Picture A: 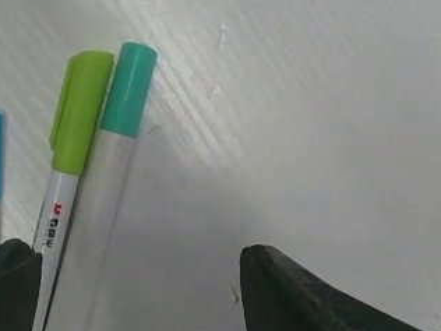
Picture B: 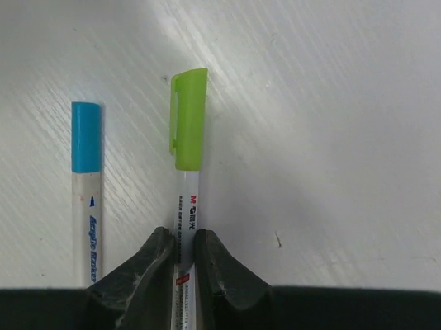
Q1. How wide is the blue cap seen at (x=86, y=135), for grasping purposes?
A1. 0.5 inches

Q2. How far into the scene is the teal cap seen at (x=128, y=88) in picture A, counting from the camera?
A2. 7.2 inches

